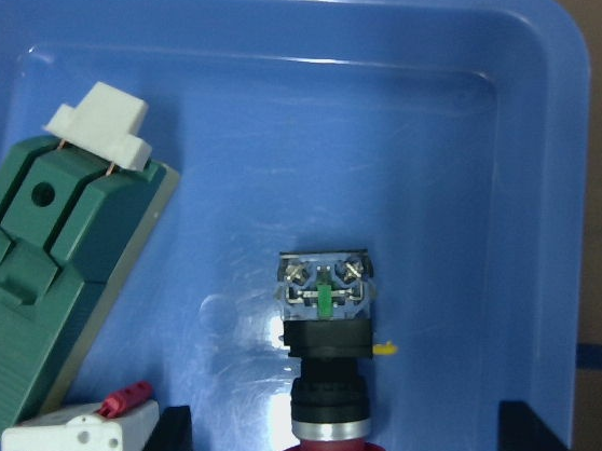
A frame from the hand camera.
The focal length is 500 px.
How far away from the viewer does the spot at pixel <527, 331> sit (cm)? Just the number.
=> 17.8
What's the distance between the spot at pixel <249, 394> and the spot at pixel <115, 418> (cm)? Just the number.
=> 5.3
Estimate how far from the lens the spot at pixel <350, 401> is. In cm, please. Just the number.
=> 17.7
